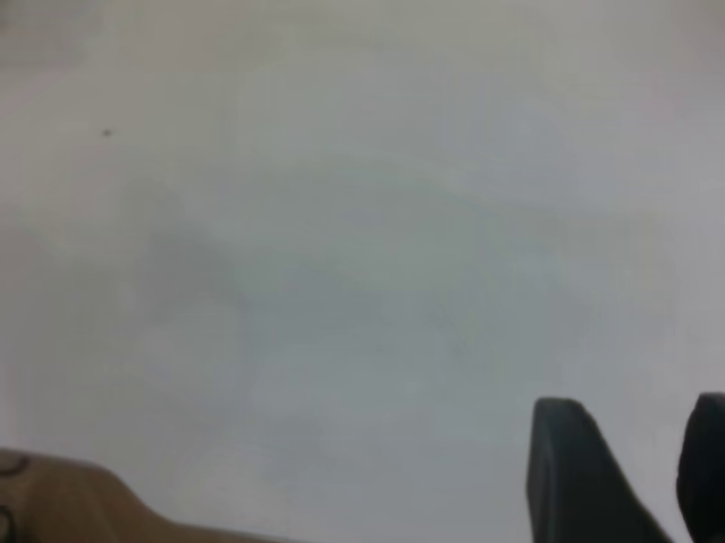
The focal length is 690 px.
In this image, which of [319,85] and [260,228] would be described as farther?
[319,85]

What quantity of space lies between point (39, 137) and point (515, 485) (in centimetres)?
42.0

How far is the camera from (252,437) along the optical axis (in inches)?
16.48

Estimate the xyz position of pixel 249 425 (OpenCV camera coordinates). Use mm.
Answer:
(-69, 95, 422)

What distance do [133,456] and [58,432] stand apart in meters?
0.050

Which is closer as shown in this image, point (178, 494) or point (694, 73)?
point (178, 494)

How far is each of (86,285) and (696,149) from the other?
1.479 ft

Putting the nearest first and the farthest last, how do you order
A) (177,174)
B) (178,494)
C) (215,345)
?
(178,494) < (215,345) < (177,174)

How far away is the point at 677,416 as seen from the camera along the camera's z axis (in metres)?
0.427

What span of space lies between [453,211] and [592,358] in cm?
13.9

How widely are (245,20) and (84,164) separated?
185mm

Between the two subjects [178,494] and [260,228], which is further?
[260,228]

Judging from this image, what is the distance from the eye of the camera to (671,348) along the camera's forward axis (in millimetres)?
449

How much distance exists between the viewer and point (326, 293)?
0.465m

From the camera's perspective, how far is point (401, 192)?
505 mm

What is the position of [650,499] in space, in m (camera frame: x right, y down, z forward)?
(0.167, 0.132, 0.404)

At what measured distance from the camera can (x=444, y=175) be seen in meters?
0.512

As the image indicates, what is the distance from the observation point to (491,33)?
0.580 meters

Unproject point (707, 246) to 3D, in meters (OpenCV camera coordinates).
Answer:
(0.239, -0.017, 0.485)

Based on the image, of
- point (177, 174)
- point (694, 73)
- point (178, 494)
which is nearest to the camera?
point (178, 494)

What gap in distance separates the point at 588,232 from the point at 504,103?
12.8cm

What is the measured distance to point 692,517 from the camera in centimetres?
12.3

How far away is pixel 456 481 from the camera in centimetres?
40.7
